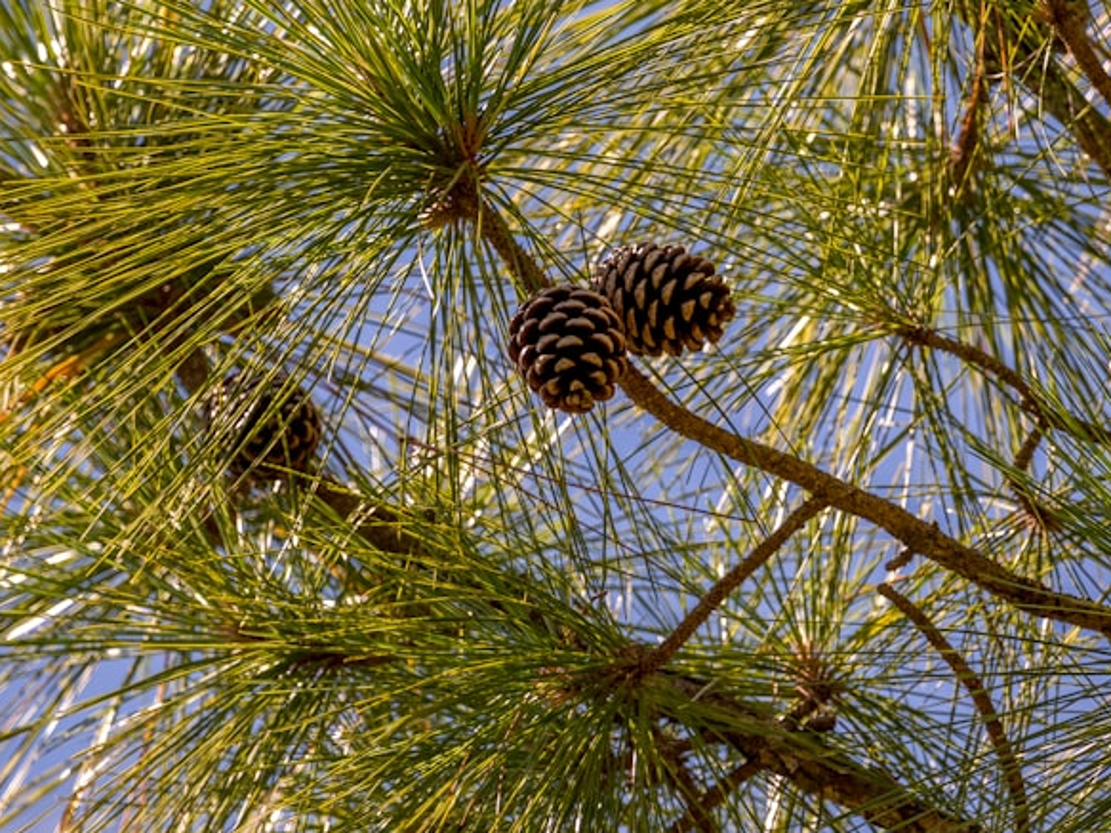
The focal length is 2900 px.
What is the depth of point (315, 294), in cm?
166.6
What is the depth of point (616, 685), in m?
1.714
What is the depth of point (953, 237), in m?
2.099
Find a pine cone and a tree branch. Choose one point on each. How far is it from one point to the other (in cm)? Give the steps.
Pine cone: at (666, 298), depth ≈ 166.3 cm
Tree branch: at (864, 502), depth ≈ 165.7 cm
Offset in the image plane ≈ 16.3 cm
Depth offset = 166.3 - 165.7 = 0.6 cm
Distance = √(offset in the image plane² + depth offset²) = √(16.3² + 0.6²) = 16.3 cm
